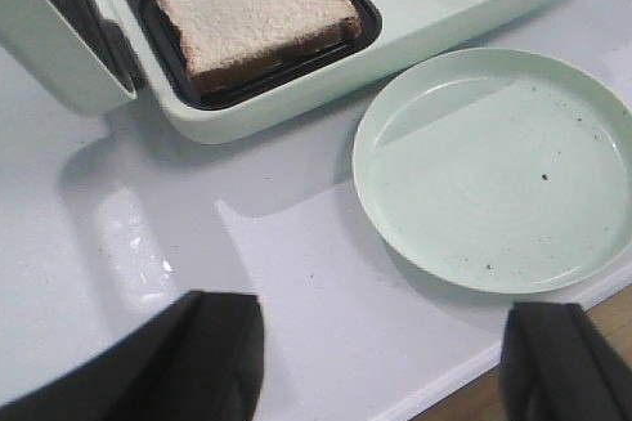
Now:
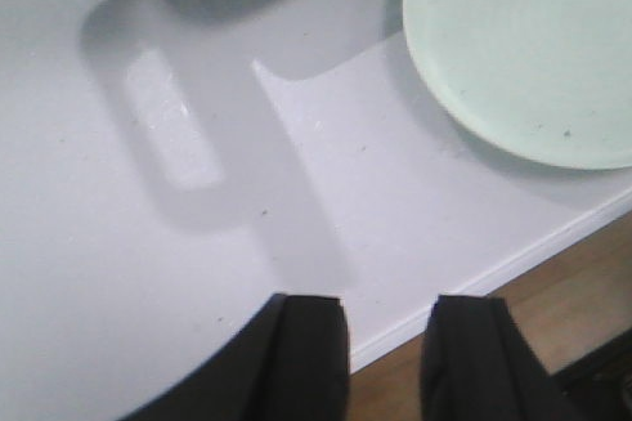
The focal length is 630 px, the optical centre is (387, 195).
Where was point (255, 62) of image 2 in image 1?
[219, 201]
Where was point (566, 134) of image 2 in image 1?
[488, 267]
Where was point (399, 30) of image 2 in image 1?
[349, 177]
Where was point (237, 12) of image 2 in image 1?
[207, 159]
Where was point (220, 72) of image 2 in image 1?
[186, 208]
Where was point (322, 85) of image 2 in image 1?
[278, 221]
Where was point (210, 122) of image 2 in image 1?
[172, 251]
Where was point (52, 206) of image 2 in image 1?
[8, 325]
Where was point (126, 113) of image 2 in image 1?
[94, 241]
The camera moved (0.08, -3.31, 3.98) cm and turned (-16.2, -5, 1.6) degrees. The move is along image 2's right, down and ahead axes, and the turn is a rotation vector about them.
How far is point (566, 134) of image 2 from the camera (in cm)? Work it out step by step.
In image 1: (488, 267)
Lens distortion: small
Corrected for the turn = (488, 267) rotated by (16.2, 5, -1.6) degrees = (546, 83)
Disparity in y = 83 - 134 = -51 px
Pixels from centre = 83 - 195 = -112 px
Depth = (focal length · move down - pixels from centre · move ahead) / disparity = (630 · (-3.31) - (-112) · 3.98) / (-51) = (-2085.3 - (-445.76)) / (-51) = -1639.54 / (-51) = 32.1 cm
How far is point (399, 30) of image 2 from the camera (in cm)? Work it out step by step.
In image 1: (349, 177)
Lens distortion: small
Corrected for the turn = (349, 177) rotated by (16.2, 5, -1.6) degrees = (401, -7)
Disparity in y = -7 - 30 = -37 px
Pixels from centre = -7 - 195 = -202 px
Depth = (focal length · move down - pixels from centre · move ahead) / disparity = (630 · (-3.31) - (-202) · 3.98) / (-37) = (-2085.3 - (-803.96)) / (-37) = -1281.34 / (-37) = 34.6 cm
